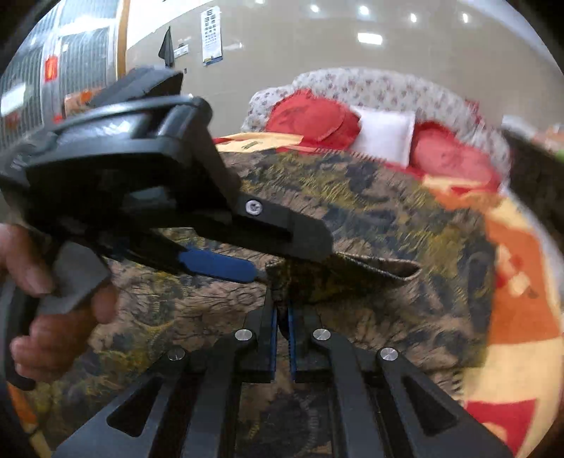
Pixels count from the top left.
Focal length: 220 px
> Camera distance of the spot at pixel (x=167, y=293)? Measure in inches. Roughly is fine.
about 8 in
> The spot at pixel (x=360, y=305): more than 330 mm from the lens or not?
no
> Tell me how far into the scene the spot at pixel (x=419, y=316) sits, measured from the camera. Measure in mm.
about 153 mm
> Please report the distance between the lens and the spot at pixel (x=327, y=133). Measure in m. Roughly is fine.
about 0.67 m
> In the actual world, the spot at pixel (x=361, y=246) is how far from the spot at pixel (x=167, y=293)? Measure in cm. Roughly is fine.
about 21 cm
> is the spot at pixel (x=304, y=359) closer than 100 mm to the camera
yes
